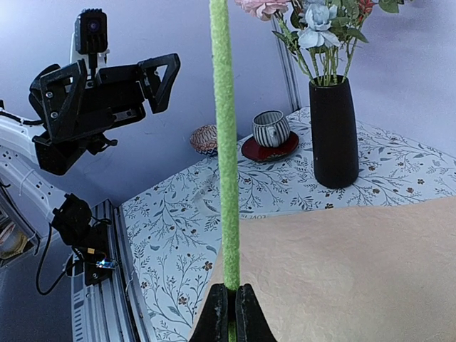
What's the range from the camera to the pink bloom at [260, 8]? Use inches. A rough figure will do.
12 inches
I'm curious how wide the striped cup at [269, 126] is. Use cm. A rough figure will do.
10 centimetres
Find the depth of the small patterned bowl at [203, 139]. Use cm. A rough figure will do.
76 centimetres
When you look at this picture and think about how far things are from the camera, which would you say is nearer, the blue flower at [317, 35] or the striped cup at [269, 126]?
The blue flower
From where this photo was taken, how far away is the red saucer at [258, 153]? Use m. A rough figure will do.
0.63 metres
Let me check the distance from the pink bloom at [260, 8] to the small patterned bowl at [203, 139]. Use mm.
487 millimetres
